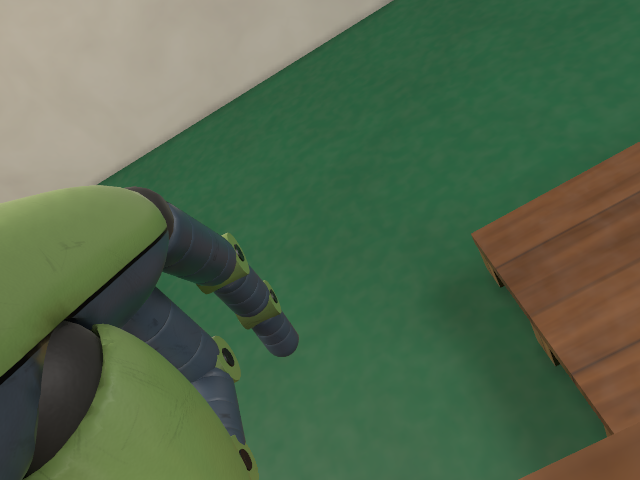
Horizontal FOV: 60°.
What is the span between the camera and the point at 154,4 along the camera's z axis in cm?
226.5

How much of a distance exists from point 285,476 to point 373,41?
1.780m

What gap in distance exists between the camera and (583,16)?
5.983ft

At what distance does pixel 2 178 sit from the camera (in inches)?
101.46

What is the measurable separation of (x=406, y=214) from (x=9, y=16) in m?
1.755

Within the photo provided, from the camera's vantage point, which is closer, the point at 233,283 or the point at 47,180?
the point at 233,283

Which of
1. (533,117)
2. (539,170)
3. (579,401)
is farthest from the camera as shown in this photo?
(533,117)

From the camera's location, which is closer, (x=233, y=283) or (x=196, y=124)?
(x=233, y=283)

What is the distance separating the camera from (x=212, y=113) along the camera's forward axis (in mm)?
2622

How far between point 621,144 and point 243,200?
1240 millimetres

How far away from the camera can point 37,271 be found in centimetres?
7.7

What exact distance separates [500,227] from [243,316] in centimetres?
113.1

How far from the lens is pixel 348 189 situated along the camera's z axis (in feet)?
5.981

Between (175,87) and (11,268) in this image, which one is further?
(175,87)

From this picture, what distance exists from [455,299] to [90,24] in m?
1.855

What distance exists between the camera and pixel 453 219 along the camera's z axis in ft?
5.045

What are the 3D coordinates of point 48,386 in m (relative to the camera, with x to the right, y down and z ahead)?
(-0.035, 0.019, 0.071)

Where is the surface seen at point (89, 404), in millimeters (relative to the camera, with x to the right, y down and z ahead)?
(-31, 22, 74)

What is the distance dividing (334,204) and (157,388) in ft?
5.694

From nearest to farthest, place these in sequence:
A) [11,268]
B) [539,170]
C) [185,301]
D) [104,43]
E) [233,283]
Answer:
[11,268], [233,283], [539,170], [185,301], [104,43]

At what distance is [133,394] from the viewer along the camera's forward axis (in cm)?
7.6

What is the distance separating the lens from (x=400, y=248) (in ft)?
5.120

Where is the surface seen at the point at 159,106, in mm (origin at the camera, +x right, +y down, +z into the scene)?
(-738, -614, 2544)
